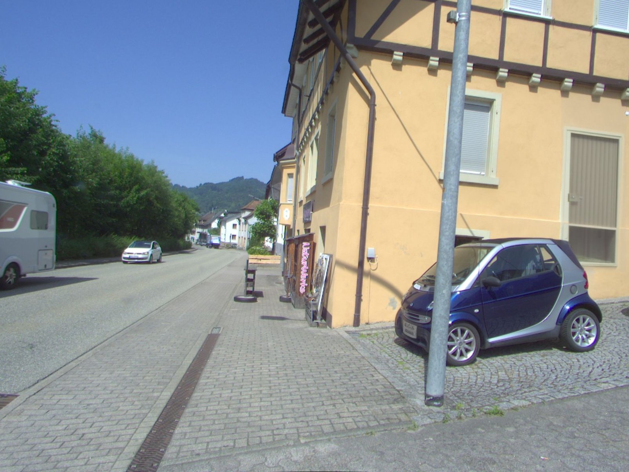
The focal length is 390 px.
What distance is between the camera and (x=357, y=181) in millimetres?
7471

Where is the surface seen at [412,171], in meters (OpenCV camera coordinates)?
(1.95, -1.22, 7.65)

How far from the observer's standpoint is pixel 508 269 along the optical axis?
6.21m

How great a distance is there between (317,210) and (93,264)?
1714 cm

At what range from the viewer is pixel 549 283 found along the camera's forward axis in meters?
5.09

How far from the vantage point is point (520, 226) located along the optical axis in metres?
7.94

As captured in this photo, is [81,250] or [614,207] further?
[81,250]

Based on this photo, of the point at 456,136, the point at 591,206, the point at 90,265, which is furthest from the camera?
the point at 90,265

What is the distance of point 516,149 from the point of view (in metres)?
7.96

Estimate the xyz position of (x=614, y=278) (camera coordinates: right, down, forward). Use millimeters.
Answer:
(6515, 893, 8263)

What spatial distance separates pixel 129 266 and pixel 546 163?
64.4 feet

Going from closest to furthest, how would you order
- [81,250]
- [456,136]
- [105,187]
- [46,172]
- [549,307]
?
[456,136] < [549,307] < [46,172] < [81,250] < [105,187]

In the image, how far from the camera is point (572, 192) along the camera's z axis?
26.5ft

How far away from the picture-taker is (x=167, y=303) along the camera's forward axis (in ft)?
33.8

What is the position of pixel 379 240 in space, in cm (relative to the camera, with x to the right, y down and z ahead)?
(128, 8, 751)

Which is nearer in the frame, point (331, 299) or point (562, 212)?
point (331, 299)

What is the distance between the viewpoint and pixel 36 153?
20258mm

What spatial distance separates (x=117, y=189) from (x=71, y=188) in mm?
16391

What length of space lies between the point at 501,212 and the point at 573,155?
6.51ft

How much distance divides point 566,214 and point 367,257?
4467 mm

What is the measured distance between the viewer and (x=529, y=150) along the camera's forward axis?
801 cm

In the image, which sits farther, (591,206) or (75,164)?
(75,164)

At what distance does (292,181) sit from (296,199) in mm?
3054
